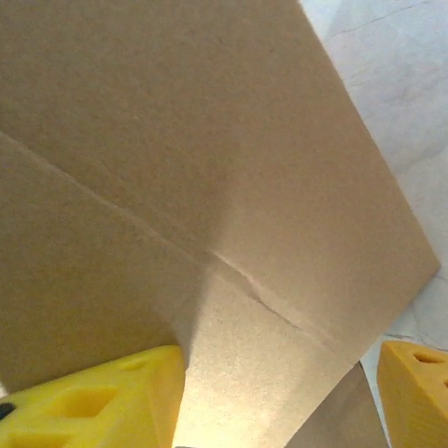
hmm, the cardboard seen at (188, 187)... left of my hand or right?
left
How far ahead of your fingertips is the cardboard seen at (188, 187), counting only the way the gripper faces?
0.7 cm
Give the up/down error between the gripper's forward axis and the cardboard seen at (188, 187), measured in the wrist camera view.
4.5 cm up
